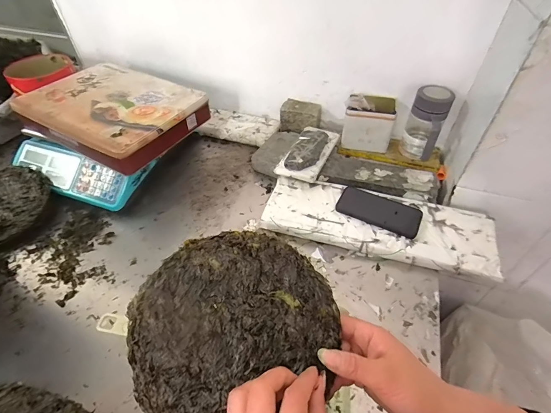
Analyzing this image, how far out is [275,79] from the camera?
0.861 m

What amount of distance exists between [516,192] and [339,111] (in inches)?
17.89

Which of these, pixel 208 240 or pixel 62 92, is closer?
pixel 208 240

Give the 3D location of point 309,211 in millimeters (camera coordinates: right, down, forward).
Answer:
(73, 10, 657)

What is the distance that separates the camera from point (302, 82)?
82.9 centimetres

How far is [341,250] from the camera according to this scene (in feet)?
2.041

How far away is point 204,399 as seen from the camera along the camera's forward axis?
0.282 metres

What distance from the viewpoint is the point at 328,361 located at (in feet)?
0.916

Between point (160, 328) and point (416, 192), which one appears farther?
point (416, 192)

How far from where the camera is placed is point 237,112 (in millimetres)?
945

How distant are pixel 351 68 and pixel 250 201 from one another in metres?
0.419

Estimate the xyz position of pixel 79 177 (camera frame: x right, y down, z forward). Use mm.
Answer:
(-456, -69, 709)

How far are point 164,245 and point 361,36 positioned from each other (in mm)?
626

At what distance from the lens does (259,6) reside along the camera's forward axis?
0.738 metres

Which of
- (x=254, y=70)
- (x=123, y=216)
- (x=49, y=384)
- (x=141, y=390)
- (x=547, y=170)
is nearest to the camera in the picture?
(x=141, y=390)

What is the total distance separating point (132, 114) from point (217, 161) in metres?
0.238

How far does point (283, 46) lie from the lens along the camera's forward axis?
0.779m

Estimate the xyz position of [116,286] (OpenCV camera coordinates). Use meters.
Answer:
(-0.296, 0.148, 0.571)

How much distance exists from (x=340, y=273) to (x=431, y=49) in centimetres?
54.8

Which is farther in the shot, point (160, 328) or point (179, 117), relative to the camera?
point (179, 117)

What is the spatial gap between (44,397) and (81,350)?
0.489 ft

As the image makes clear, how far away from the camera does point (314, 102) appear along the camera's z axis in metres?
0.857

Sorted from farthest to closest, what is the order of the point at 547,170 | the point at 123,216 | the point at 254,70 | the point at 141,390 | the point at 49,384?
the point at 254,70 > the point at 123,216 > the point at 547,170 > the point at 49,384 > the point at 141,390
